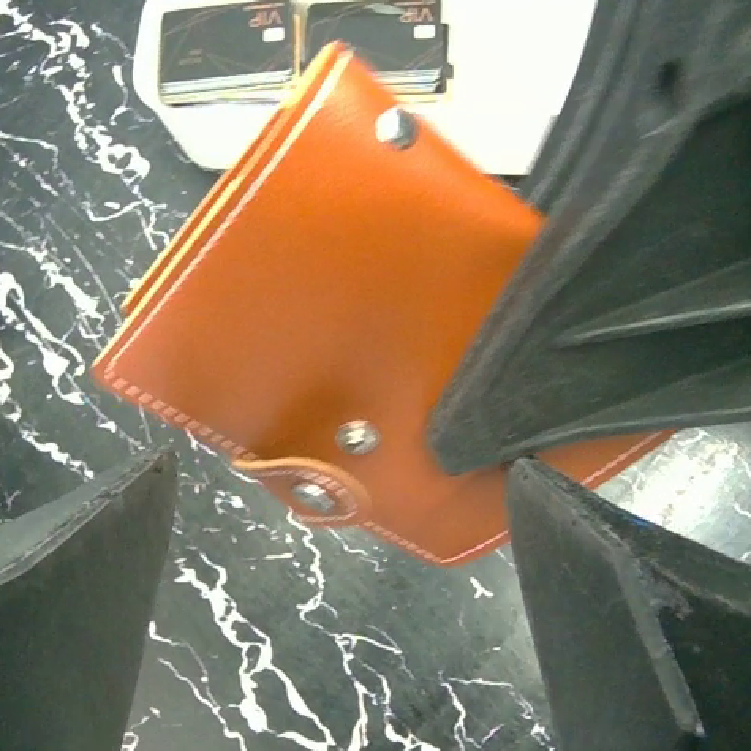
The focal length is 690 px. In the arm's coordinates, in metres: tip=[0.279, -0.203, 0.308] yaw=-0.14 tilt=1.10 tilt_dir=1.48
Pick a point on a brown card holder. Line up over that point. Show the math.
Brown card holder: at (310, 301)
Going straight down, the gripper lands at: (335, 467)
Offset right in the image ≈ -0.001 m
Offset up in the image ≈ 0.027 m
Image right, in the arm's axes = (cos(yaw), sin(yaw)) = (cos(-0.14), sin(-0.14)) = (0.990, -0.140)
Image up, in the arm's axes = (-sin(yaw), cos(yaw)) = (0.140, 0.990)
Move = offset right * image right + offset up * image up = -0.001 * (0.990, -0.140) + 0.027 * (0.140, 0.990) = (0.003, 0.027) m
New position = tip + move = (0.279, -0.203) + (0.003, 0.027) = (0.282, -0.176) m
Length of the move = sqrt(0.003^2 + 0.027^2) = 0.027 m
Lined up before moving (within 0.02 m)? 0.027 >= 0.02, so no
